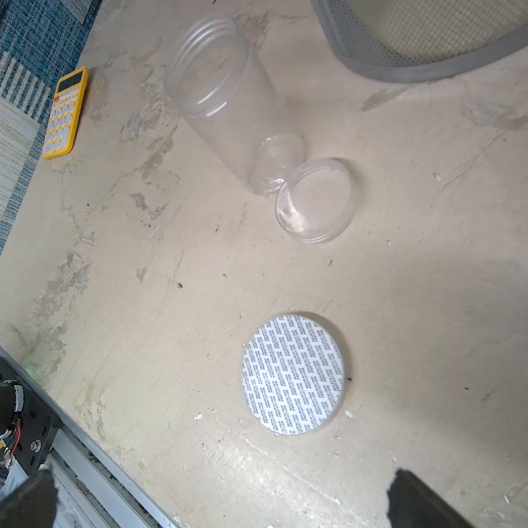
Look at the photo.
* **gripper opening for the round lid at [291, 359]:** 8.2 cm
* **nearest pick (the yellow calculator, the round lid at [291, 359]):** the round lid
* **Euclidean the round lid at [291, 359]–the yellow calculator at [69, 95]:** 57.4 cm
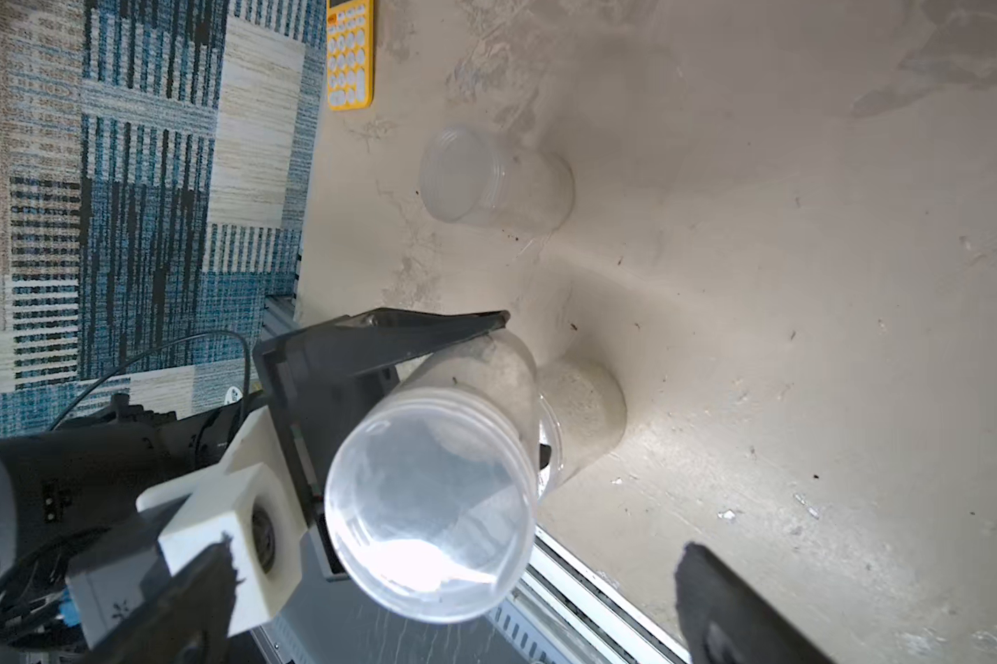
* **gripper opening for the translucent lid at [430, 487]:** 5.3 cm
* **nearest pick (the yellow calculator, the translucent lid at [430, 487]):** the translucent lid
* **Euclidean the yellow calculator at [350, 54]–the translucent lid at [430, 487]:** 57.4 cm
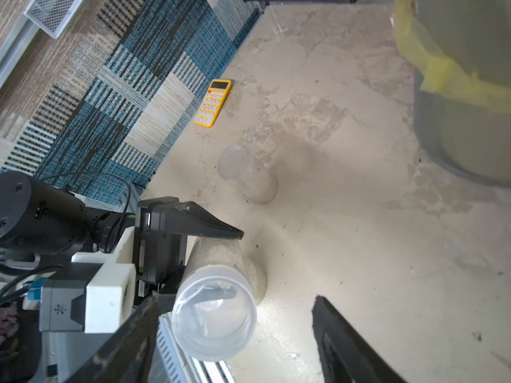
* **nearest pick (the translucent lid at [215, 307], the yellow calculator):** the translucent lid
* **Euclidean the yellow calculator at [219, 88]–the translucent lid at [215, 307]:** 61.1 cm
